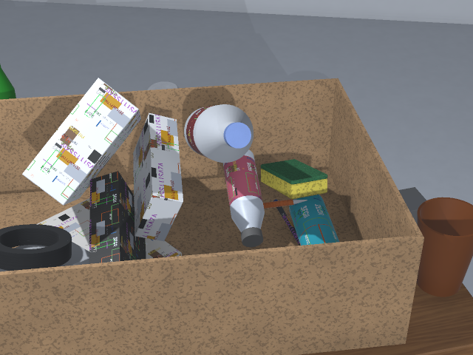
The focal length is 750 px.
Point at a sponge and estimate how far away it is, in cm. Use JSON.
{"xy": [294, 178], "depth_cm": 108.5}
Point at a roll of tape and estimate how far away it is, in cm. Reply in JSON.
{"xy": [35, 256], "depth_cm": 92.4}
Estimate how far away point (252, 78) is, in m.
3.341
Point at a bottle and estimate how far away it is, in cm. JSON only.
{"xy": [219, 132], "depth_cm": 91.5}
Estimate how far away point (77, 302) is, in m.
0.837
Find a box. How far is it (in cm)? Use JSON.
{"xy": [83, 143], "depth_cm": 90.9}
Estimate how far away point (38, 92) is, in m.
3.240
